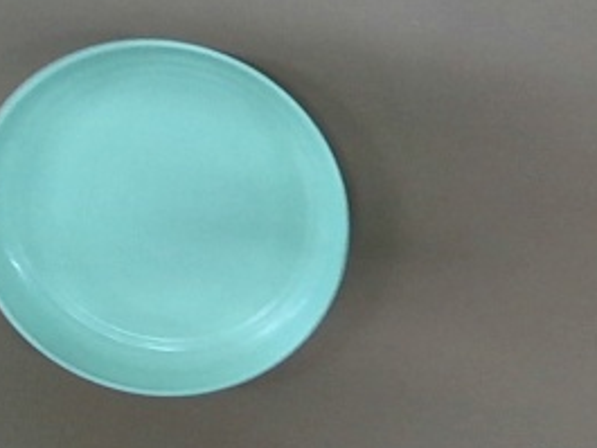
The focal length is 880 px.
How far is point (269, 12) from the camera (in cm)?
45.2
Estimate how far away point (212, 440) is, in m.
0.519
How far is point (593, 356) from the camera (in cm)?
50.7
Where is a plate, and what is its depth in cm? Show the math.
Pixel: (161, 203)
Edge pixels: (158, 41), (158, 392)
Apparent size = 392 − 41 = 351 px
True size ≈ 19.4 cm
Distance from the camera = focal length × true size / apparent size = 880 × 19.4 / 351 = 48.6 cm
